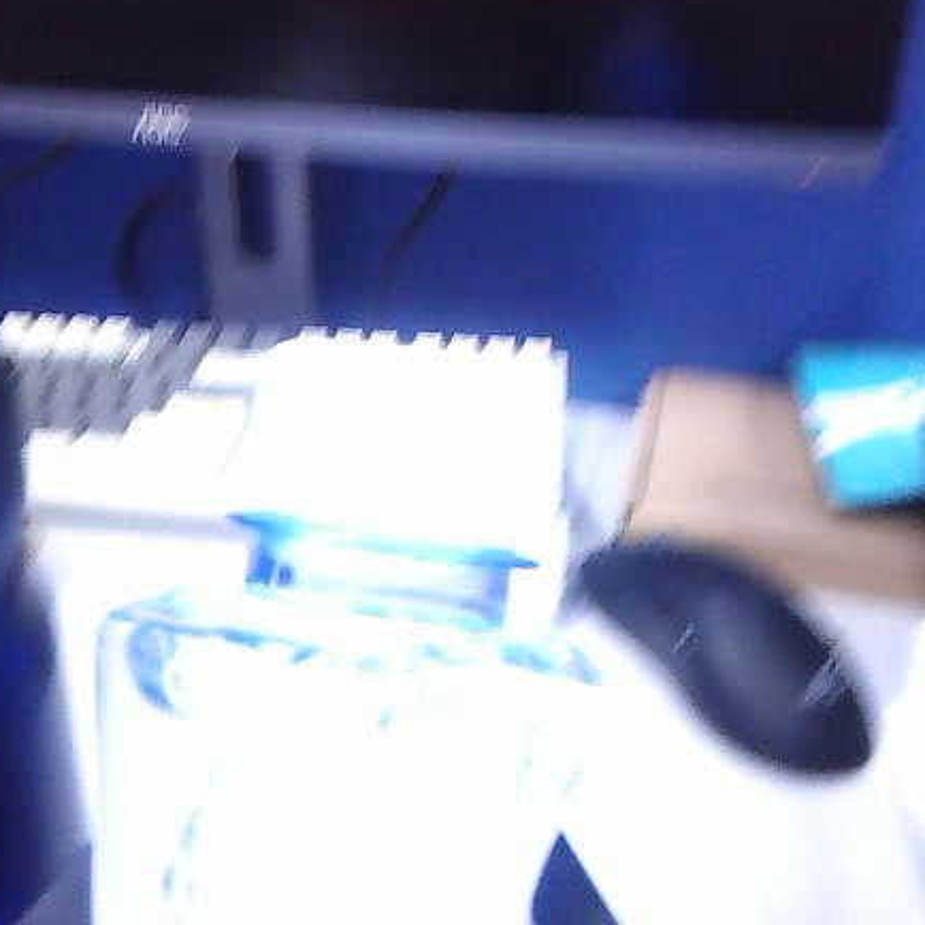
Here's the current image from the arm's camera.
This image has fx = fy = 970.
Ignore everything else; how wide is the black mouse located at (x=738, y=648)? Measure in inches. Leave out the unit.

2

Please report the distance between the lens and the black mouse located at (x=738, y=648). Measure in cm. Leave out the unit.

33

